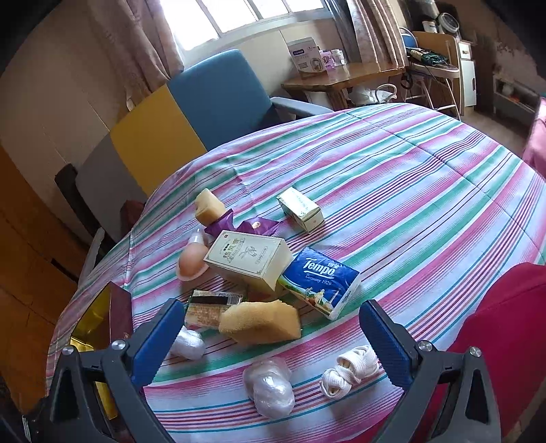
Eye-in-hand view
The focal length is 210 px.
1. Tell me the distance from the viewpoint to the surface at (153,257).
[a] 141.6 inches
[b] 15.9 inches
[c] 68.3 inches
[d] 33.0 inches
[b] 15.9 inches
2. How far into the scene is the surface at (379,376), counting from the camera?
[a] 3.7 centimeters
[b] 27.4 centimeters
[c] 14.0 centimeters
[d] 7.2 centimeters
[c] 14.0 centimeters
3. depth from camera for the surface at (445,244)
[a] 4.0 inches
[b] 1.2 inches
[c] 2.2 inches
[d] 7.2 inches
[d] 7.2 inches
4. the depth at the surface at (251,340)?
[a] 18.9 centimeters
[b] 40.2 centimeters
[a] 18.9 centimeters
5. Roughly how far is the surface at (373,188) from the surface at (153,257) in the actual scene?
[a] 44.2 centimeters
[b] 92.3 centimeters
[a] 44.2 centimeters
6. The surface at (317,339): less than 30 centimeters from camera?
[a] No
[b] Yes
[b] Yes
